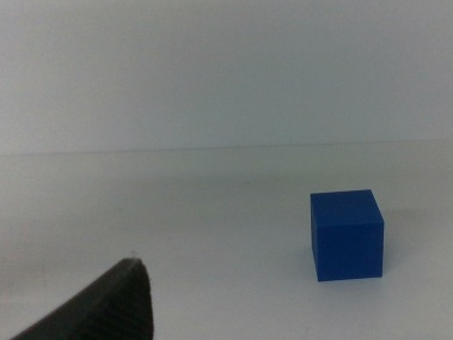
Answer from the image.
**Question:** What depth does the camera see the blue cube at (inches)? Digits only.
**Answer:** 15.5

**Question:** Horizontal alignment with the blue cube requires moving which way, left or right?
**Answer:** right

